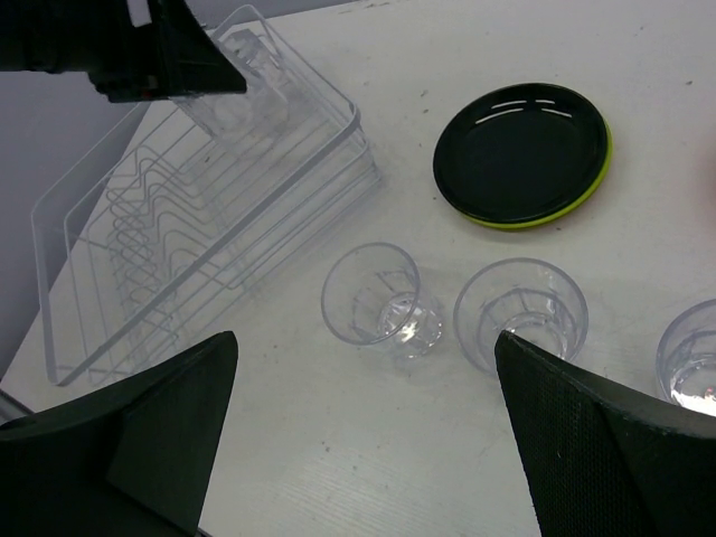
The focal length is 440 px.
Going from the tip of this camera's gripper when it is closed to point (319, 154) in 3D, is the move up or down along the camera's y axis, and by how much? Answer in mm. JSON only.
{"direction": "up", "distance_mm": 124}

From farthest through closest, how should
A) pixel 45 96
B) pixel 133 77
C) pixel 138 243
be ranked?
pixel 45 96
pixel 138 243
pixel 133 77

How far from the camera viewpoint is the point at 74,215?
75.4 cm

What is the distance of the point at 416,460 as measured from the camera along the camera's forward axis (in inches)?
14.12

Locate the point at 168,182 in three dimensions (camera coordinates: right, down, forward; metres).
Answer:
(-0.299, -0.140, 0.660)

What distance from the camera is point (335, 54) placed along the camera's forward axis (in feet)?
1.988

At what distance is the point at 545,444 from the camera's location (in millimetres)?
108

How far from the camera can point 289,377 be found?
1.446 feet

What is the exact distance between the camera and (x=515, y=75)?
1.509ft

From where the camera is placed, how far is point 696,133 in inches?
14.10

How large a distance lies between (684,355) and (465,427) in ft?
0.541

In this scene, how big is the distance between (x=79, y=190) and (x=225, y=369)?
2.587 feet

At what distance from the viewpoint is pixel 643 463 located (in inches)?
2.71

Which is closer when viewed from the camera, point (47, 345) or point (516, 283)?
point (516, 283)

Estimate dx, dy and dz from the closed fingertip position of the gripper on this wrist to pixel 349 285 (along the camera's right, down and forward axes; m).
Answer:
(-0.014, -0.009, 0.234)

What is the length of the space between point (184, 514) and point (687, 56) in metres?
0.500

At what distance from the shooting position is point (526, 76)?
45.3 cm

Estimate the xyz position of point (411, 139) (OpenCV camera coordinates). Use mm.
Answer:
(49, -151, 489)

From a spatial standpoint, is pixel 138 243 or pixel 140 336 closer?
pixel 140 336

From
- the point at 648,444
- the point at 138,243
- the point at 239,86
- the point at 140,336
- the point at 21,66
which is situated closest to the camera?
the point at 648,444

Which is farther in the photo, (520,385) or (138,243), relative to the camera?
(138,243)

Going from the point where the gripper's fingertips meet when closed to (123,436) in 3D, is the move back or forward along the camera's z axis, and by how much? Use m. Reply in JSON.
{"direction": "back", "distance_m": 0.068}

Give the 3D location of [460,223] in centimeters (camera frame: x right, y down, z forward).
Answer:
(9.0, -5.0, 42.3)

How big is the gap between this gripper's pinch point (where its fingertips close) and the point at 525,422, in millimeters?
58

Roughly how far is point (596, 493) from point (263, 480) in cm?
38.6

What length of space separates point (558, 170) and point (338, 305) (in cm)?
22.2

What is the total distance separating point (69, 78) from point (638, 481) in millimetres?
907
